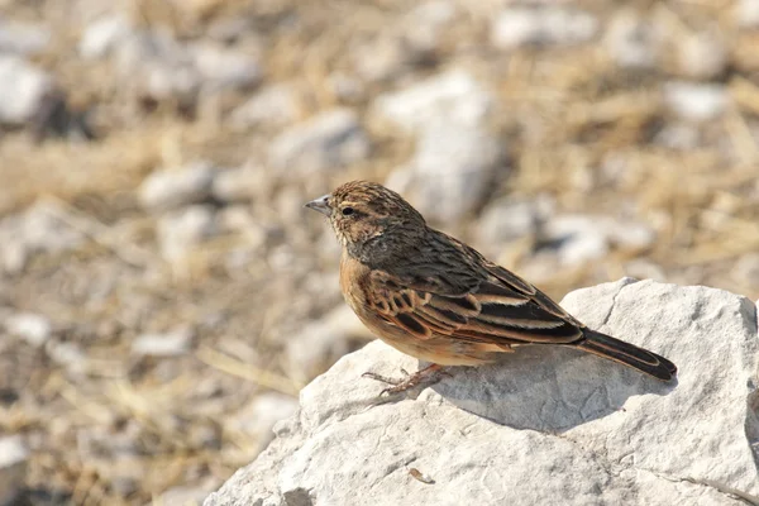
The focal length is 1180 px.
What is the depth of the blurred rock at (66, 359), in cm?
862.5
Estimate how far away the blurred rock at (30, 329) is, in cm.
887.5
